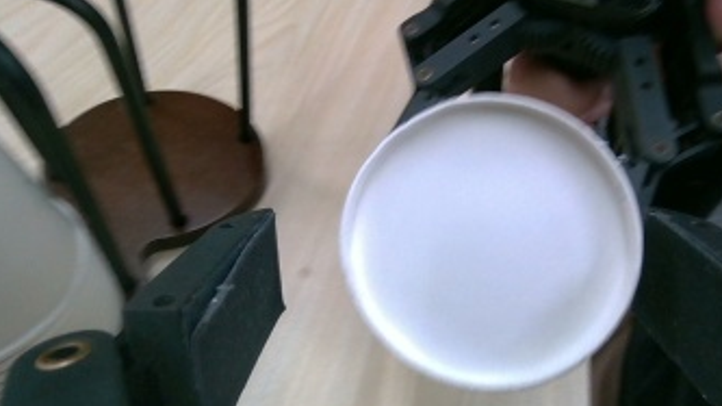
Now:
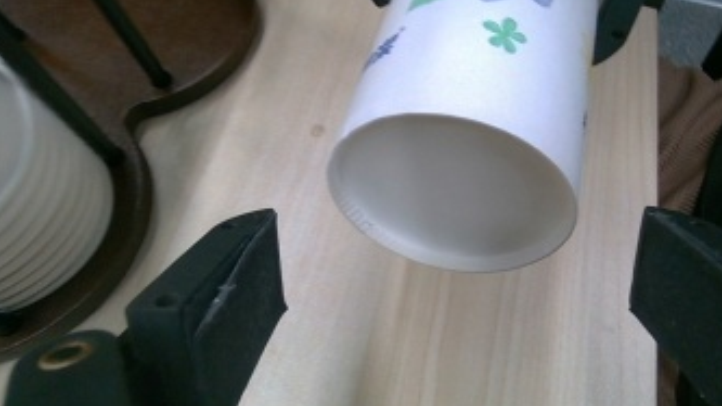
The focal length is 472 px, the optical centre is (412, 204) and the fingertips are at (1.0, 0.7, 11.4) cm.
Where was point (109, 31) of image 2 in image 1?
[142, 174]
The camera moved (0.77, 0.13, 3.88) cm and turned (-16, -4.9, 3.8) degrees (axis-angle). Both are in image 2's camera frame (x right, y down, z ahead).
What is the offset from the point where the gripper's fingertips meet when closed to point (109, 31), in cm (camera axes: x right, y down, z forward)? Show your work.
Match in image 1: (142, 174)
Lens distortion: small
Without the rotation = (142, 174) rotated by (16, 4.9, -3.8) degrees = (175, 58)
Disparity in x = 175 − 109 = 66 px
Pixels from centre = 175 − 412 = -237 px
Depth = (focal length × move right − pixels from centre × move ahead) ÷ disparity = (472 × 0.77 − (-237) × 3.88) ÷ 66 = (363.44 − (-919.56)) ÷ 66 = 1283 ÷ 66 = 19.4 cm
Right of the camera ≈ -12.6 cm
Down from the camera ≈ -7.2 cm
Offset = (right, down, depth) − fingertips = (-12.6, -7.2, 19.4) − (1.0, 0.7, 11.4) = (-13.6, -7.9, 8.0) cm
Between the fingers? no
